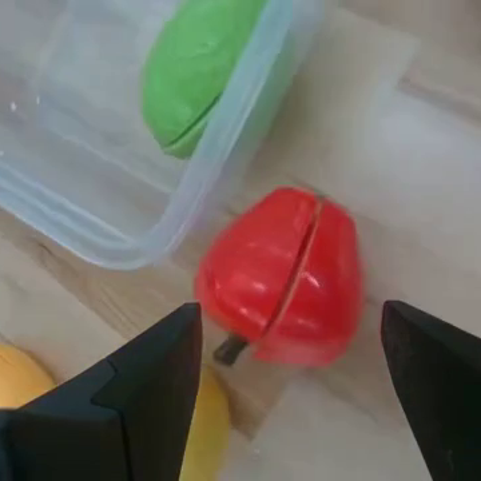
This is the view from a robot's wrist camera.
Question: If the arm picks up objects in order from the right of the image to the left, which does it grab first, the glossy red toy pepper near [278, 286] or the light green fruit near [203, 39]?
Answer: The glossy red toy pepper

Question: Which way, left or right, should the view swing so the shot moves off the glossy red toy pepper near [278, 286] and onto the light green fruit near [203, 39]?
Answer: Left

